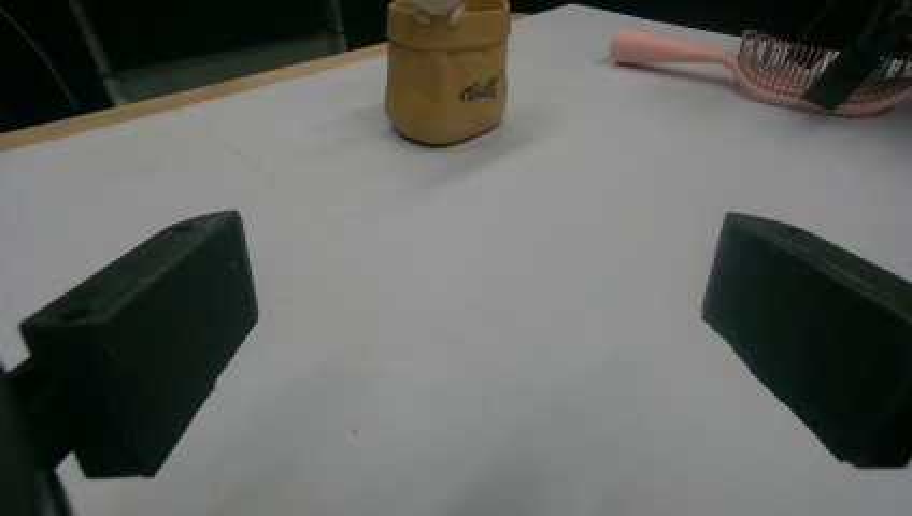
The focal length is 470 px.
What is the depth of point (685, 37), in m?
0.516
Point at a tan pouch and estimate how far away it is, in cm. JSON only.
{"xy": [448, 59], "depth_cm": 27.2}
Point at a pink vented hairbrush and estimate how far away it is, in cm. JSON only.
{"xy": [777, 67], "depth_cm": 36.7}
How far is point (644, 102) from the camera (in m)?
0.369
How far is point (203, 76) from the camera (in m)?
1.524
